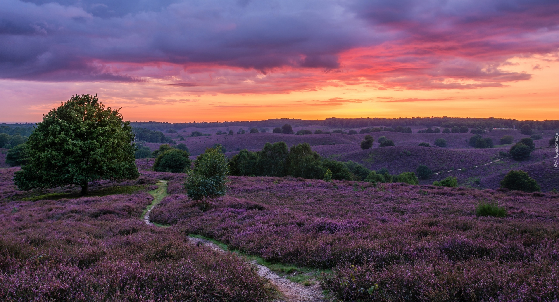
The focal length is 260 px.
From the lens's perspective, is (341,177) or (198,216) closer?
(198,216)

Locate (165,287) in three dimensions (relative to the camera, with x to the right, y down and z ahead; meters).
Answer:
(-2.19, 2.61, 5.07)

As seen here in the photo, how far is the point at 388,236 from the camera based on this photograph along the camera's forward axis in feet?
29.0

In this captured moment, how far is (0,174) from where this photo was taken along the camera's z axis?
4647 cm

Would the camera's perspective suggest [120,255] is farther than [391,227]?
No

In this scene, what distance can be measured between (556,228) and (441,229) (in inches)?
123

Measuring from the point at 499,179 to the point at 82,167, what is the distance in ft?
254

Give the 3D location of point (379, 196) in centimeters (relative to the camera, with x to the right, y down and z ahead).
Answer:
(891, 408, 2350)

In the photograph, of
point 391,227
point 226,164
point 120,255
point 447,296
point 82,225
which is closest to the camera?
point 447,296

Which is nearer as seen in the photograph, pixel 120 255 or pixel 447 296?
pixel 447 296

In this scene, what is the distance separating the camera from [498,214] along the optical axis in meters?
12.9

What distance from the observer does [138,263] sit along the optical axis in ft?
20.7

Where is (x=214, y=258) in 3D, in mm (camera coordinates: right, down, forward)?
(-1727, 2841, 6988)

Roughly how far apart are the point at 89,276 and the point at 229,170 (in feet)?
51.9

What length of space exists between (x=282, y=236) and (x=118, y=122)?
29.4m

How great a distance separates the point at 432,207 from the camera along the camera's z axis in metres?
18.2

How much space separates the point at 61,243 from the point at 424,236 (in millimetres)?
11952

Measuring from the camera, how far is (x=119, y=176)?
29.4 metres

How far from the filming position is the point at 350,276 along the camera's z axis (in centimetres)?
568

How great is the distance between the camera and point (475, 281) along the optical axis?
4730 millimetres

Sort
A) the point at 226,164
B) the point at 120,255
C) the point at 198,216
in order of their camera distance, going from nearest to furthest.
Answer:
the point at 120,255 → the point at 198,216 → the point at 226,164

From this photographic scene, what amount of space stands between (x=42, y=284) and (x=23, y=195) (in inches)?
1422

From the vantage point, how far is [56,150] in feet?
86.2
